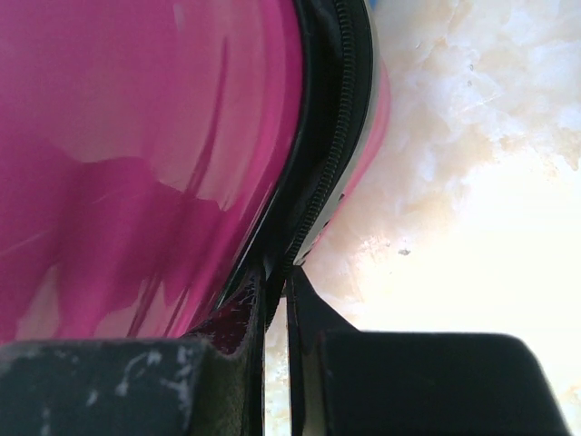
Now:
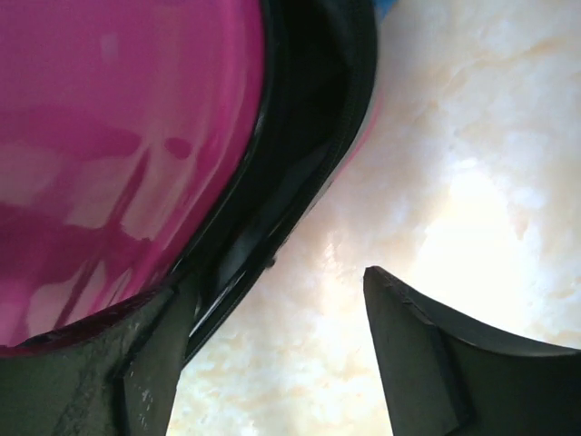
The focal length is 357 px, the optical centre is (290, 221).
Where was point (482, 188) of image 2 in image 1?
[515, 120]
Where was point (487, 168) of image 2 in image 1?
[517, 96]
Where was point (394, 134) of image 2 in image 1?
[404, 85]
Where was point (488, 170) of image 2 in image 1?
[518, 98]
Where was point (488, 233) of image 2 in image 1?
[534, 169]
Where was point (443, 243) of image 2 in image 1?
[483, 192]
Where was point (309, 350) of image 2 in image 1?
hidden
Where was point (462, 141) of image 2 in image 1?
[481, 73]
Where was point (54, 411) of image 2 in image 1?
on the gripper
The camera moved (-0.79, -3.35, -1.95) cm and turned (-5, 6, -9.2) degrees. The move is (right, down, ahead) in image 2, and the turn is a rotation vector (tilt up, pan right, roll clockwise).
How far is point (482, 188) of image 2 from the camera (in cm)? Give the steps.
Same point in image 1: (515, 120)
Lens distortion: small
Corrected for the turn = (515, 120) rotated by (5, -6, 9.2) degrees = (485, 126)
Disparity in y = 126 - 188 = -62 px
Pixels from centre = 126 - 221 = -95 px
Depth = (focal length * move down - pixels from centre * move ahead) / disparity = (357 * (-3.35) - (-95) * (-1.95)) / (-62) = (-1195.95 - 185.25) / (-62) = -1381.2 / (-62) = 22.3 cm
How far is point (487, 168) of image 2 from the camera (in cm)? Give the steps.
Same point in image 1: (517, 96)
Lens distortion: small
Corrected for the turn = (517, 96) rotated by (5, -6, 9.2) degrees = (492, 103)
Disparity in y = 103 - 168 = -65 px
Pixels from centre = 103 - 221 = -118 px
Depth = (focal length * move down - pixels from centre * move ahead) / disparity = (357 * (-3.35) - (-118) * (-1.95)) / (-65) = (-1195.95 - 230.1) / (-65) = -1426.05 / (-65) = 21.9 cm
